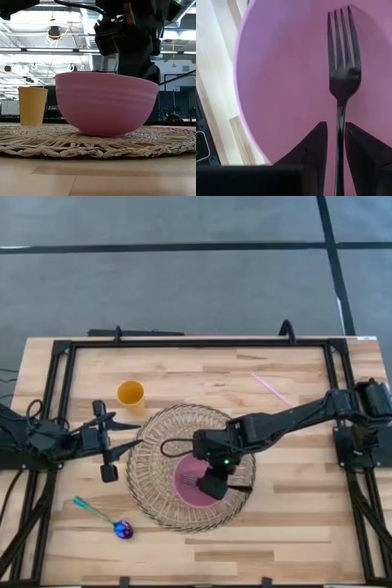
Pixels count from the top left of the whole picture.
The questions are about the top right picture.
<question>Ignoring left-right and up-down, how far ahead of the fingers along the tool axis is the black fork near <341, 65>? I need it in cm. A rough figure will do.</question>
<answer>about 3 centimetres</answer>
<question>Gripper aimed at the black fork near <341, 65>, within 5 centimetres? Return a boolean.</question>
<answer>true</answer>
